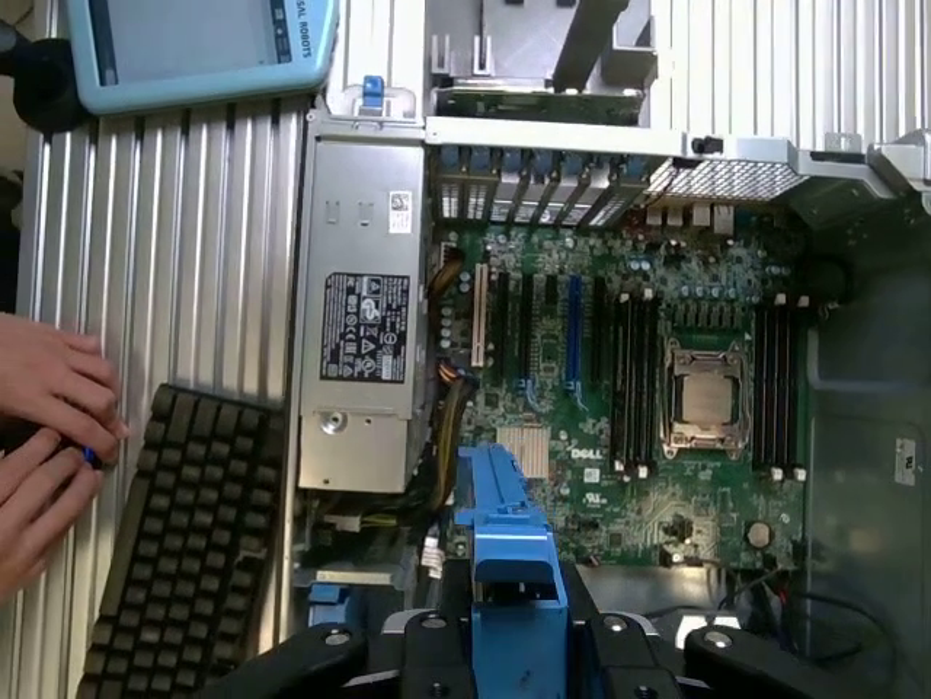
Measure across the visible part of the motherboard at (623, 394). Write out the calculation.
Actual size ~ 29.5 cm
Edges: (623, 224), (623, 564)
Size in pixels = 564 - 224 = 340 px
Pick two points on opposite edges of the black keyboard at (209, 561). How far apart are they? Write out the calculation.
Actual size ~ 12.7 cm
Edges: (116, 538), (265, 576)
Size in pixels = sqrt((265 - 116)**2 + (576 - 538)**2) = 154 px
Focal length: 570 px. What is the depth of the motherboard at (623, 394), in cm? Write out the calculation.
Depth = focal length * actual size / size in pixels = 570 * 29.5 / 340 = 49.5 cm
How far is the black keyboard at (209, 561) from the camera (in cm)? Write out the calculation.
Depth = focal length * actual size / size in pixels = 570 * 12.7 / 154 = 47.0 cm
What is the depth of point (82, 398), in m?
0.455
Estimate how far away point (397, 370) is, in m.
0.344
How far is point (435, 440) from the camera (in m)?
0.457
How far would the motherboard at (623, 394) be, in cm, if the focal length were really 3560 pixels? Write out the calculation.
Depth = focal length * actual size / size in pixels = 3560 * 29.5 / 340 = 308.9 cm
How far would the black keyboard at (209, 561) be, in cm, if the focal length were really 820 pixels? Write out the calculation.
Depth = focal length * actual size / size in pixels = 820 * 12.7 / 154 = 67.6 cm
